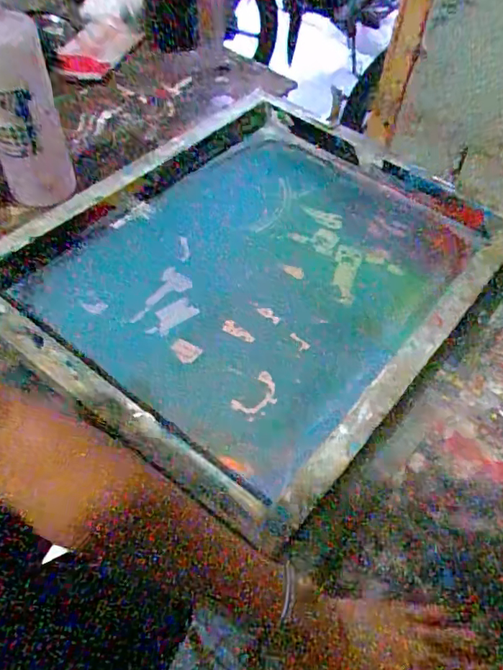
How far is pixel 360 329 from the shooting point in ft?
1.96

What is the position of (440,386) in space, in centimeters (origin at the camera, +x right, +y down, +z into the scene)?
(20.0, 5.5, 55.6)

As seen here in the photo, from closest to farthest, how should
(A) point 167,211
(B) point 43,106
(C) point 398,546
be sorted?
(C) point 398,546 < (B) point 43,106 < (A) point 167,211

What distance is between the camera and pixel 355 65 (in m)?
2.38

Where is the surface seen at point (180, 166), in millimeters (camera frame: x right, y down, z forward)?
(-94, -221, 710)

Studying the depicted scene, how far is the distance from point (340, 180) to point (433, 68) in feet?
0.68

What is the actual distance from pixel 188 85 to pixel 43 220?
1.281ft

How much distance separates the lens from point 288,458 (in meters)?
0.49

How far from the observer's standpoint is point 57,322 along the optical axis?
574 mm

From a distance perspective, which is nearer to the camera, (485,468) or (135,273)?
(485,468)

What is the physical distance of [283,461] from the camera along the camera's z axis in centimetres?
48.3

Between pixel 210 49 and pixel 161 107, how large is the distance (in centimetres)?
18.0

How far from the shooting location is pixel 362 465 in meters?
0.48

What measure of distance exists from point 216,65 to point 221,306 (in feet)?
1.85

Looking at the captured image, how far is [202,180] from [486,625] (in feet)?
1.93

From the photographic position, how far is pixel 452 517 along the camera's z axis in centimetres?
47.6

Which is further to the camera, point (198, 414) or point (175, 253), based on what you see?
point (175, 253)

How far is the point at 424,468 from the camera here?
0.50 metres

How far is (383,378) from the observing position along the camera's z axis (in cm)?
51.8

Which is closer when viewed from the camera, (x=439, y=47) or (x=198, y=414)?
(x=198, y=414)

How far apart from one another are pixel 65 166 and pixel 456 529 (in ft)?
1.97

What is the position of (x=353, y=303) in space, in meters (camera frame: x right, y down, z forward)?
(0.121, -0.037, 0.626)

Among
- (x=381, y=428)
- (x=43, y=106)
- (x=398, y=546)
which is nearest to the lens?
(x=398, y=546)
